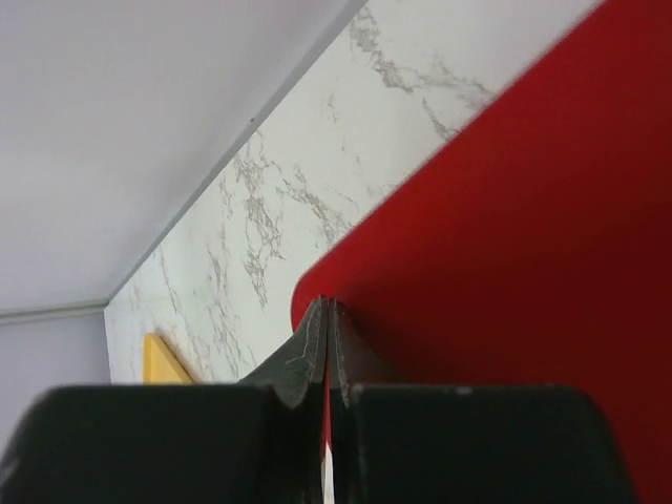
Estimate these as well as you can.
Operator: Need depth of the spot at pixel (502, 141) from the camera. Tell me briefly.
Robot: 10.5 cm.
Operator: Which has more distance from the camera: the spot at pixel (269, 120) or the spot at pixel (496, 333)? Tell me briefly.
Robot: Looks like the spot at pixel (269, 120).
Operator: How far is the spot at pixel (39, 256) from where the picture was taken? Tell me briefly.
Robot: 56.0 cm, roughly.
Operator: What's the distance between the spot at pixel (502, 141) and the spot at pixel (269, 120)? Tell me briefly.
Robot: Best guess: 24.2 cm.
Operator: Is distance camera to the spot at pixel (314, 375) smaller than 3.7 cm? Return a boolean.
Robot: False
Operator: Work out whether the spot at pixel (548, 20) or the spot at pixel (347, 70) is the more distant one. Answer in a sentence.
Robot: The more distant is the spot at pixel (347, 70).
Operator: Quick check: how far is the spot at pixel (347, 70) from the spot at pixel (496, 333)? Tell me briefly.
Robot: Close to 19.0 cm.
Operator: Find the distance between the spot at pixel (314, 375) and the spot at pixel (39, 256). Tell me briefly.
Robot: roughly 62.5 cm
